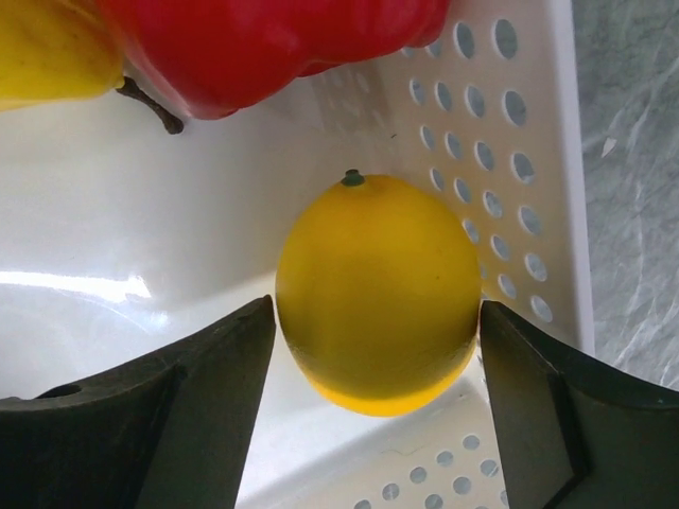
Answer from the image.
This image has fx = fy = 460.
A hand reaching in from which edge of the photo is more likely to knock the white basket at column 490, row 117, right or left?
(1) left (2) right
2
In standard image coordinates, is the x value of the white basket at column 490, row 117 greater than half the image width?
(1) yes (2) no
1
